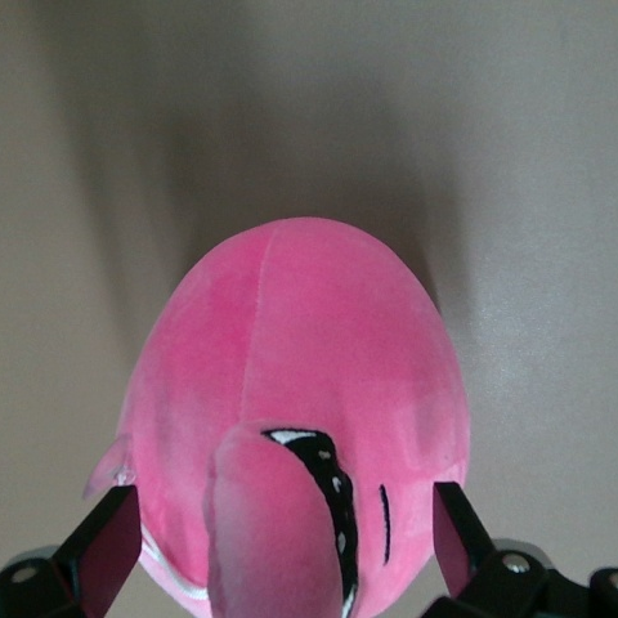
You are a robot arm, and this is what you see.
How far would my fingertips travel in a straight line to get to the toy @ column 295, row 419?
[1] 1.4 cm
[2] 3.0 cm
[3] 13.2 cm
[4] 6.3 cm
2
